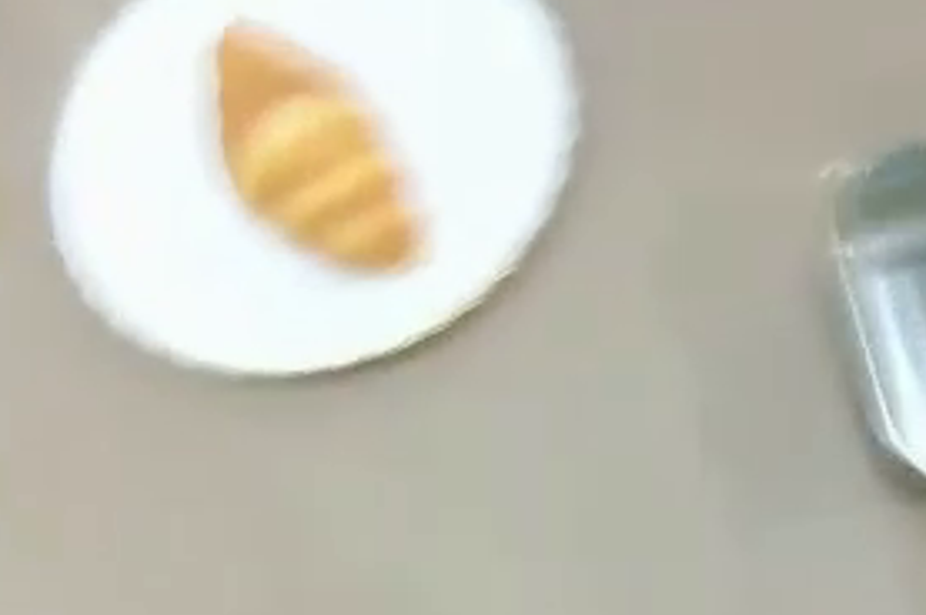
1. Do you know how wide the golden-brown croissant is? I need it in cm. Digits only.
6.0
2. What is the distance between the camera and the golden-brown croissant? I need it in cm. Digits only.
45.2
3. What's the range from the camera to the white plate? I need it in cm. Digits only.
50.1
